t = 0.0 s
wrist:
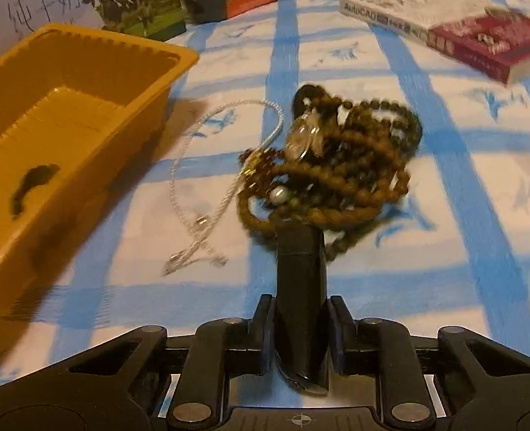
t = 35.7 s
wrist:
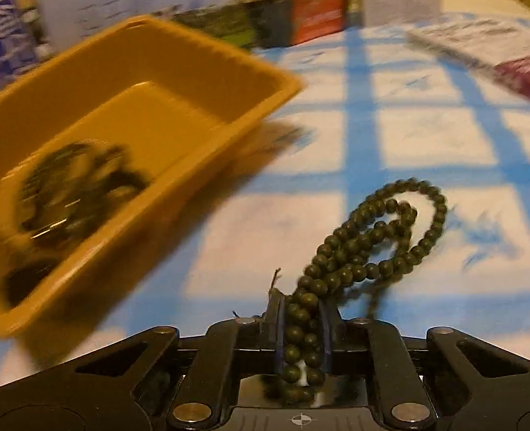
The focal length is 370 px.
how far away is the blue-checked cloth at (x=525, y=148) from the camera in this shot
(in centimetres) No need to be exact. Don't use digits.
twenty-four centimetres

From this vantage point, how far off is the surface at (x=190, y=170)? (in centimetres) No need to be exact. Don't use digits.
twenty-two centimetres

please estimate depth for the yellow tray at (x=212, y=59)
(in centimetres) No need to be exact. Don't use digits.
thirty-one centimetres

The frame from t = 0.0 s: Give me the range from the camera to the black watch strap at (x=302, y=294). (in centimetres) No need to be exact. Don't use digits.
thirteen centimetres

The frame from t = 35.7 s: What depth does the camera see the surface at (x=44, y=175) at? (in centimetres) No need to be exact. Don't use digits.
twenty-five centimetres

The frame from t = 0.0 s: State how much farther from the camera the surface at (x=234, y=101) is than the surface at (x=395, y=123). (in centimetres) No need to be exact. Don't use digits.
seven centimetres

